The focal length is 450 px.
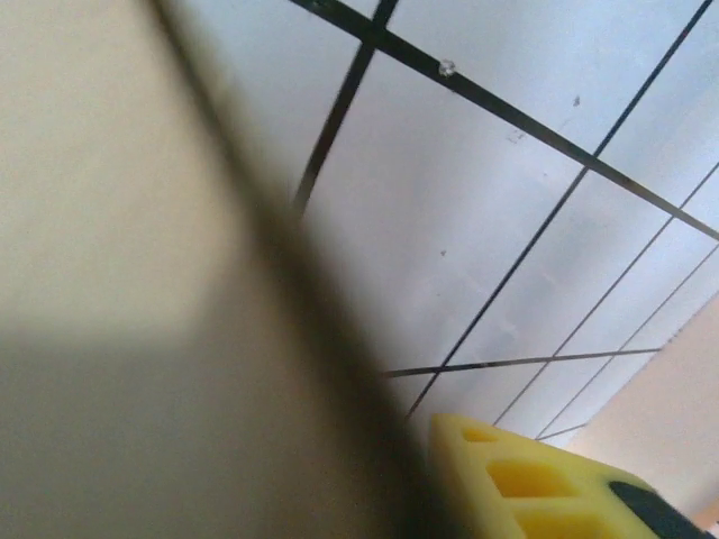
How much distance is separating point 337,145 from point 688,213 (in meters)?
0.213

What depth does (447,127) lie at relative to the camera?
110 mm

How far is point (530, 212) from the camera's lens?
15.2 cm

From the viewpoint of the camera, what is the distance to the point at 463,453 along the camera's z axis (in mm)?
71

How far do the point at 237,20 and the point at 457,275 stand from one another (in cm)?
10.6

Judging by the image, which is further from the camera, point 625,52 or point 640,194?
point 640,194

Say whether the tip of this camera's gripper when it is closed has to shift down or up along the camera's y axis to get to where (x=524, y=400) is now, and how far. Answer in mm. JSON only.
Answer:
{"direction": "down", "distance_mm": 46}

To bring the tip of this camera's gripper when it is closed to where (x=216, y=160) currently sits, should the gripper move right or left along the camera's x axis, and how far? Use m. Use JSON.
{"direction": "left", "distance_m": 0.030}

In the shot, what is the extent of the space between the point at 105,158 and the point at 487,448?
8.1 centimetres

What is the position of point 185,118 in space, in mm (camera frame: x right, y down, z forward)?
(-31, -28, 78)

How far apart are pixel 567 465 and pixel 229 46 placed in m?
0.087

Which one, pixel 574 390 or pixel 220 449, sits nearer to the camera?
pixel 220 449

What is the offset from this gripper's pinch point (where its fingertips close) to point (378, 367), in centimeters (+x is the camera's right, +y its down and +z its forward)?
(0.5, 0.0, 7.1)

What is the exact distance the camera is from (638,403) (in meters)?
0.393

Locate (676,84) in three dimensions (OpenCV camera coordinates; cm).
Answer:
(10.7, -6.4, 14.7)

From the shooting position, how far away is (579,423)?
40.9 centimetres

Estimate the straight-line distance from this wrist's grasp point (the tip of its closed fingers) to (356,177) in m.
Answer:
0.059

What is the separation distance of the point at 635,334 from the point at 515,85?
0.888 feet

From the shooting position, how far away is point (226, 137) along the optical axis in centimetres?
8.4

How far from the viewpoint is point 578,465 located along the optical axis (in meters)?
0.067

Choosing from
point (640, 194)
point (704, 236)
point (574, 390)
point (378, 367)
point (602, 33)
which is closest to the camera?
point (602, 33)

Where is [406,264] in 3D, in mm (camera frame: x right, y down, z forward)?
(14, -3, 136)

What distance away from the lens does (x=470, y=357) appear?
7.90 inches

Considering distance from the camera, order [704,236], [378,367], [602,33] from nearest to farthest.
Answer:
1. [602,33]
2. [378,367]
3. [704,236]

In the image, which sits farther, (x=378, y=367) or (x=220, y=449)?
(x=378, y=367)

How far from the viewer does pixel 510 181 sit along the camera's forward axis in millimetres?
136

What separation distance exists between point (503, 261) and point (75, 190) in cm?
13.4
